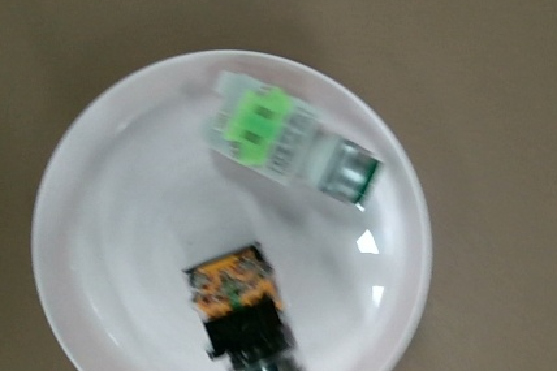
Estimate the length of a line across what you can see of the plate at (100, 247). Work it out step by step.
True size ≈ 18.5 cm
Edge pixels: (31, 247), (431, 247)
Size in the image = 431 - 31 = 400 px
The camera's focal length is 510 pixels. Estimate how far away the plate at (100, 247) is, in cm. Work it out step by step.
Depth = focal length × true size / size in the image = 510 × 18.5 / 400 = 23.6 cm
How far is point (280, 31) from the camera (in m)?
0.24
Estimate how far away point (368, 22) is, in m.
0.24
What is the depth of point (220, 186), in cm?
24.6
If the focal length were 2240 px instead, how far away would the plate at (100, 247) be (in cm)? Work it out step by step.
Depth = focal length × true size / size in the image = 2240 × 18.5 / 400 = 103.6 cm
